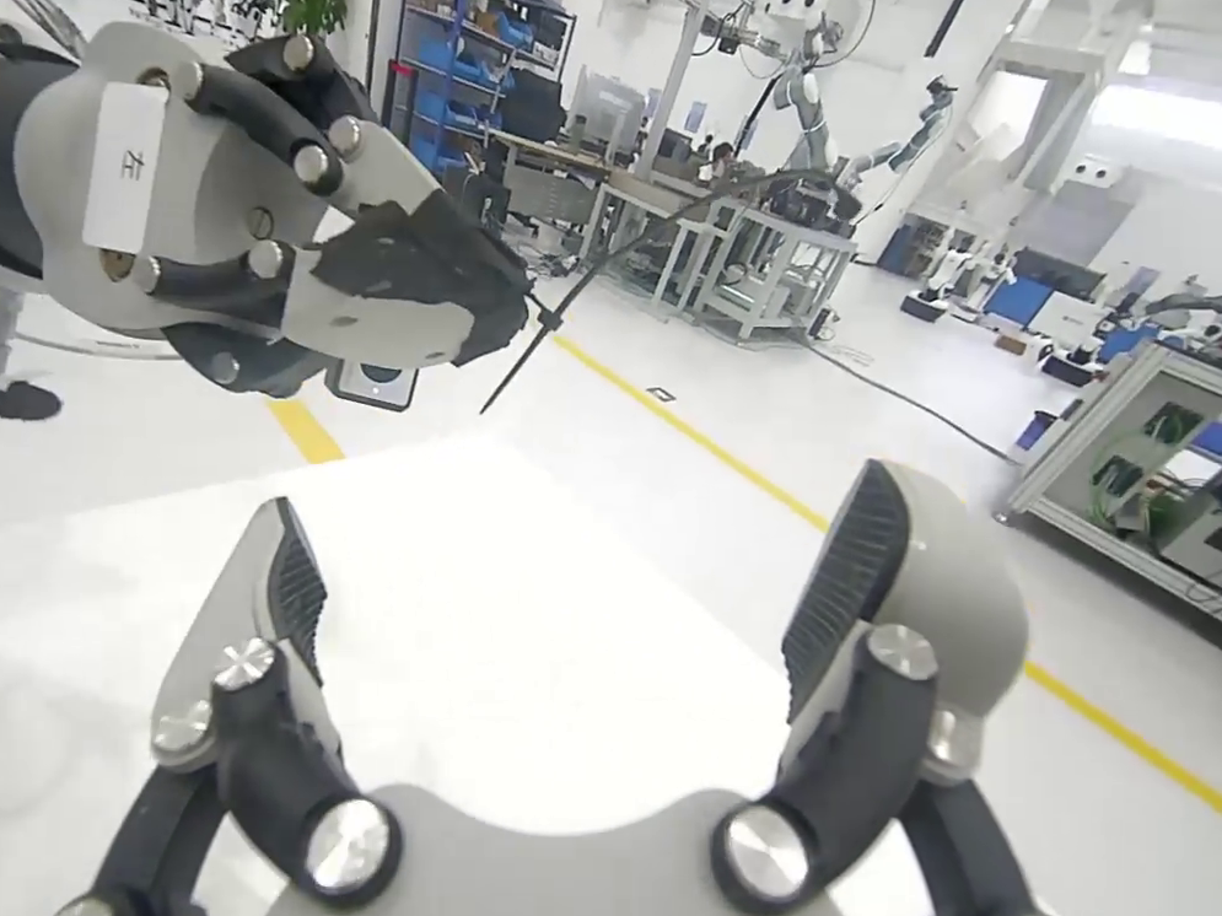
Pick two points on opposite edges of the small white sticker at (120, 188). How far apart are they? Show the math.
Actual span ≈ 3.9 cm
Opposite edges: (111, 250), (136, 85)
Span in pixels = √((136 − 111)² + (250 − 85)²) = 167 px
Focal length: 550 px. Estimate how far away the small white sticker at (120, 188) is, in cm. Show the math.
Distance = focal length × actual span ÷ span in pixels = 550 × 3.9 ÷ 167 = 12.8 cm
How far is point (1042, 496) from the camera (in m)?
2.54
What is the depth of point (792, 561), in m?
1.88
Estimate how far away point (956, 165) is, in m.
5.14
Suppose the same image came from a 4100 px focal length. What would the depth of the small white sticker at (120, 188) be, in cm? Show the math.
Distance = focal length × actual span ÷ span in pixels = 4100 × 3.9 ÷ 167 = 95.7 cm
